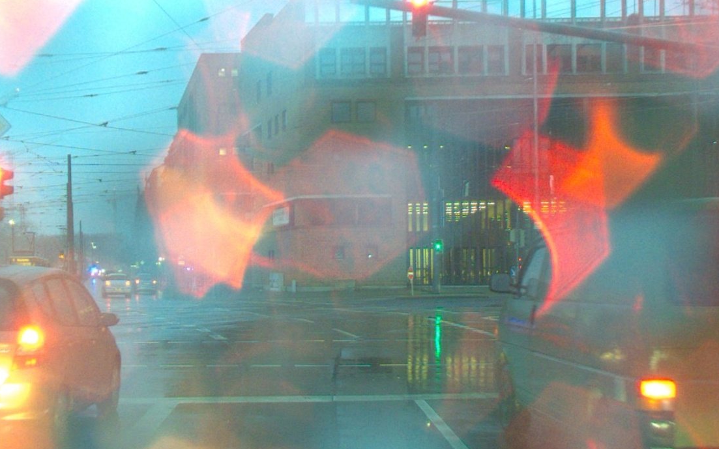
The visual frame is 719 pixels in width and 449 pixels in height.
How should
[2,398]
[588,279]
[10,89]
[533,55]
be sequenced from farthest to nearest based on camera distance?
[533,55] → [10,89] → [2,398] → [588,279]

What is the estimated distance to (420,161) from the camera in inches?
2974

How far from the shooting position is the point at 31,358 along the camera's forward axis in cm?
822

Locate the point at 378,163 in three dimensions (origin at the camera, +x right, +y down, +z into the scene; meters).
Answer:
(1.34, -4.13, 75.54)

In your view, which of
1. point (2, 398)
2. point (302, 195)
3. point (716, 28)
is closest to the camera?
point (2, 398)

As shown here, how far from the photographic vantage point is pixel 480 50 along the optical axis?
77.0 metres

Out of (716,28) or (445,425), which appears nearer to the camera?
(445,425)

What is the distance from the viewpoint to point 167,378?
8.32 meters

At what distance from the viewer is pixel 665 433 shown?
607 centimetres

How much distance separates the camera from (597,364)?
6408 mm

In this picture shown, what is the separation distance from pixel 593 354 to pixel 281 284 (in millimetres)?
73575

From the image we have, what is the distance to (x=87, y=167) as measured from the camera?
62.6ft

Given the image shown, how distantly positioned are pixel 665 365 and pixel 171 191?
1437 centimetres

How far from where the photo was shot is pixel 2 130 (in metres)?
18.6

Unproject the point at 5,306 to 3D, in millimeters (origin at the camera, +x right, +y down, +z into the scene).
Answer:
(-2820, 622, 8301)

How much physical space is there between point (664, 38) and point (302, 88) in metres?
54.6

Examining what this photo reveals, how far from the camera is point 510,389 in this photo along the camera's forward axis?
20.2 ft

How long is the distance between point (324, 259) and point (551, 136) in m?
27.7

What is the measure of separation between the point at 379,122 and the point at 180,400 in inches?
2530

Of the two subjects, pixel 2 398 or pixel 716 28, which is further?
pixel 716 28

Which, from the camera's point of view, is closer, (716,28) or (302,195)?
(716,28)

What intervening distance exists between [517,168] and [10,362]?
146ft

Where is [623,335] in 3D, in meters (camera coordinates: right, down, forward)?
(1.56, 0.63, 6.24)
